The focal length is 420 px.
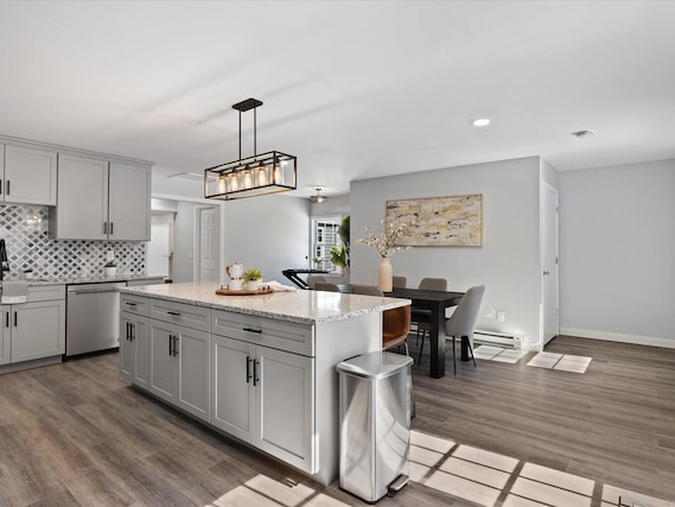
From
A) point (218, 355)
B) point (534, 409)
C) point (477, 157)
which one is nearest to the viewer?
point (218, 355)

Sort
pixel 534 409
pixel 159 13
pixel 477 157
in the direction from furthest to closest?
pixel 477 157
pixel 534 409
pixel 159 13

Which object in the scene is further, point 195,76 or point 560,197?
point 560,197

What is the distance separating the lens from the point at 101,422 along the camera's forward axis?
10.1ft

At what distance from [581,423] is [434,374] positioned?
1321 mm

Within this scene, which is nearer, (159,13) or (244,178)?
(159,13)

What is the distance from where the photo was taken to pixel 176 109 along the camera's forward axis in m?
3.51

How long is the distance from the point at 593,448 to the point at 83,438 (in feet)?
10.8

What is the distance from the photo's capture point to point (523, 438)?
9.04 feet

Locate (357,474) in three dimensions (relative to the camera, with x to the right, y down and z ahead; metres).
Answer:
(0.10, 1.12, 2.13)

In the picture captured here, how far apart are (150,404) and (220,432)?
0.91m

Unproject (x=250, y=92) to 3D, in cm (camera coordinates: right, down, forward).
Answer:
(-64, -119, 312)

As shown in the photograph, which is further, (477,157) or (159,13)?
(477,157)

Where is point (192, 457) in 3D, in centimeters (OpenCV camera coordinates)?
(-87, 123, 255)

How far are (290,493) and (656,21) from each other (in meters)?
3.10

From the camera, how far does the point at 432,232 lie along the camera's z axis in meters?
5.94

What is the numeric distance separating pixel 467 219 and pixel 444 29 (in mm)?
3649

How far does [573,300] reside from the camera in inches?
232

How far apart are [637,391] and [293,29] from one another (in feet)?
13.2

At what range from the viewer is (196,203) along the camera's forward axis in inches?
317

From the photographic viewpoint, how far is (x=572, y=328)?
592 cm

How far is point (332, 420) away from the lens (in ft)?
7.43

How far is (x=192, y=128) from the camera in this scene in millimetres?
4032
